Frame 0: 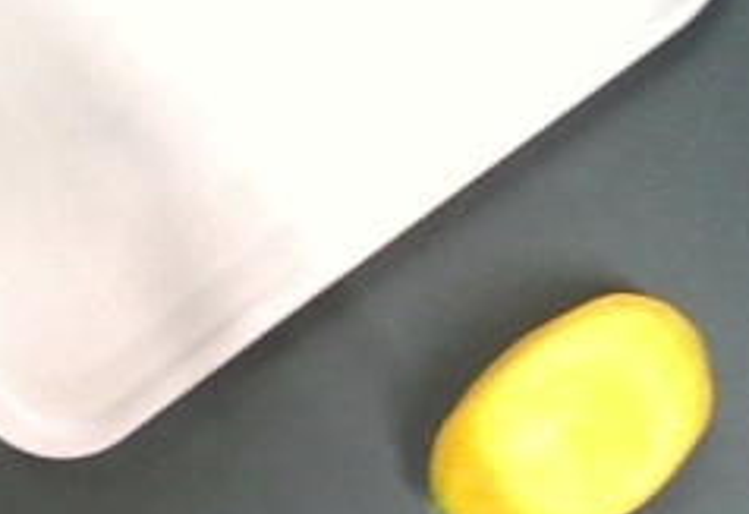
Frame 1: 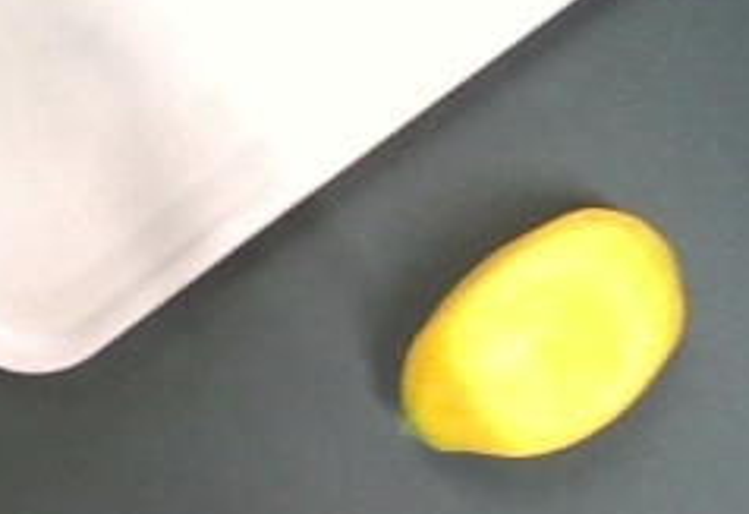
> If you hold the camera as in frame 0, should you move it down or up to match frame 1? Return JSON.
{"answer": "down"}
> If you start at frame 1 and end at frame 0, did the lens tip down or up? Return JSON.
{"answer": "up"}
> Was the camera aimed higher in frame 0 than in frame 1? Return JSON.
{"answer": "yes"}
